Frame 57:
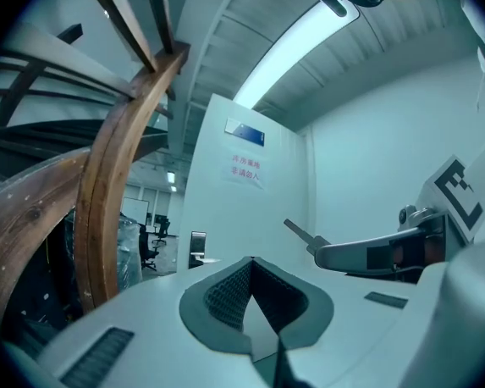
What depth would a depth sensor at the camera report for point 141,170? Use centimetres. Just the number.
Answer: 310.4
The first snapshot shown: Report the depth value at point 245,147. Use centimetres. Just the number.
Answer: 73.4
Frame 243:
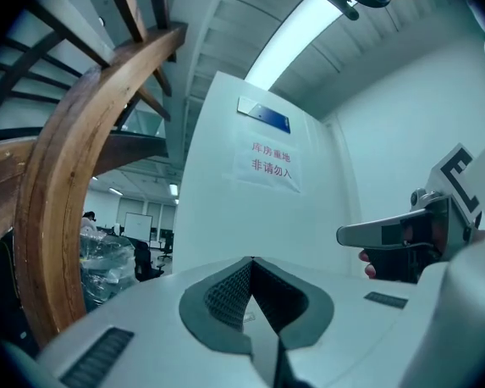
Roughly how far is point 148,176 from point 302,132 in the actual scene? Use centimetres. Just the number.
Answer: 323.5
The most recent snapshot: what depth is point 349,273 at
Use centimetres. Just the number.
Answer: 49.5
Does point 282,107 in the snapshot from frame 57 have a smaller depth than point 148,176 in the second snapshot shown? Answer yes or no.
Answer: Yes.
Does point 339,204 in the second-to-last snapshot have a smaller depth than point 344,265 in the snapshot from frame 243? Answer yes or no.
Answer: No.
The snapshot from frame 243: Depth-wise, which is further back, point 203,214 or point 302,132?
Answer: point 302,132
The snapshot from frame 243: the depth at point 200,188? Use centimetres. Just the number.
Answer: 34.4
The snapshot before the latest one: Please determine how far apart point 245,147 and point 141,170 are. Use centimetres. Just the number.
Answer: 374.0
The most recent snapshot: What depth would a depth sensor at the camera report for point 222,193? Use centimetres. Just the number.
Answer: 36.2
